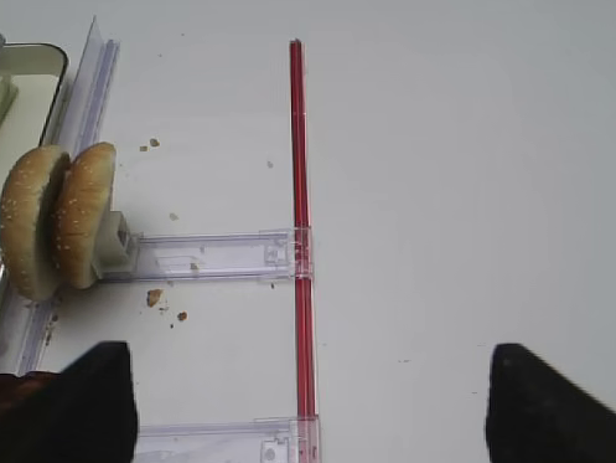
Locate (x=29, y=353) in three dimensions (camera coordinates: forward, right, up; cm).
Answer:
(36.0, -16.4, -7.1)

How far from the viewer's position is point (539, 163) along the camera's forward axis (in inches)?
16.59

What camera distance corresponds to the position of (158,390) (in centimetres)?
34.8

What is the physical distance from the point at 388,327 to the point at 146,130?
0.234m

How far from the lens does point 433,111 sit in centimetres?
45.4

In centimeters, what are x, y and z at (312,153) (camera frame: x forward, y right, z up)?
(43.4, 0.4, 5.6)

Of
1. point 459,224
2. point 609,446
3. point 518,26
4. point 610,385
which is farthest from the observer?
point 518,26

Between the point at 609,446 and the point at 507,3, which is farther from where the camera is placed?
the point at 507,3

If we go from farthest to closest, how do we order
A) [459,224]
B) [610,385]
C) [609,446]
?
[459,224] → [610,385] → [609,446]

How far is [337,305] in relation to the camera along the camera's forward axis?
14.47 inches

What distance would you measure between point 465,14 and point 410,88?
0.103 metres

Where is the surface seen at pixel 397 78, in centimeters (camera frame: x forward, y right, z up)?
(47.5, 7.0, 12.0)

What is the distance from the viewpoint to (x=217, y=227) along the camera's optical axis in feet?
1.316

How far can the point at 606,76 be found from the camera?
1.533 ft

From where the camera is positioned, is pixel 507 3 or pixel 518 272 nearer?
pixel 518 272

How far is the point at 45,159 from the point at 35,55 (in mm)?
200

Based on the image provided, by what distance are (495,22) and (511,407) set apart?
1.531ft

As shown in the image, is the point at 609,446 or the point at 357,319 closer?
the point at 609,446

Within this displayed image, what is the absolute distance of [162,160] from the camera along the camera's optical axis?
43.6 centimetres

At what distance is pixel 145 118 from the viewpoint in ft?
1.511

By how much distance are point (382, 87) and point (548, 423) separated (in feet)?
1.325

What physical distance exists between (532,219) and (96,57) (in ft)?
1.187

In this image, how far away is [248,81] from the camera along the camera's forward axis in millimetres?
480
